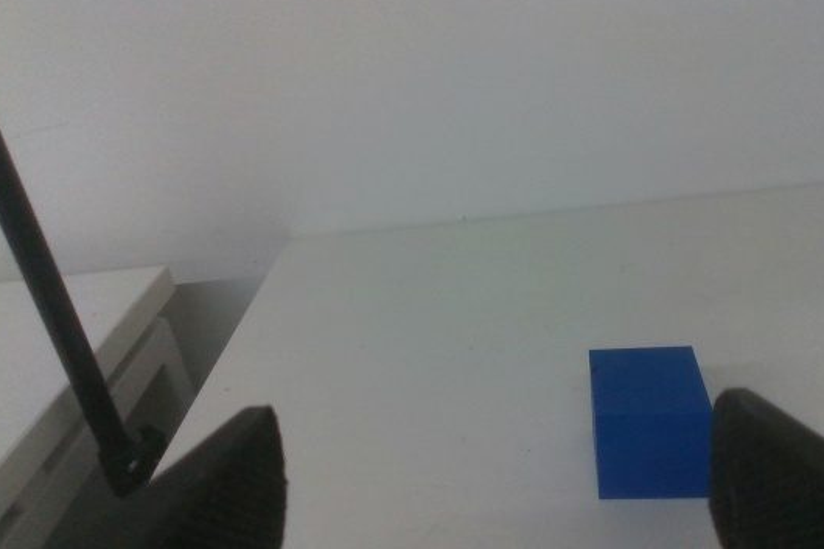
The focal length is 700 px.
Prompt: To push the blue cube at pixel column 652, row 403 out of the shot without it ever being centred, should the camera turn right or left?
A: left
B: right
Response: A

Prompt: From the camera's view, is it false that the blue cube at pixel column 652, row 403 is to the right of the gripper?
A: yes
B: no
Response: B

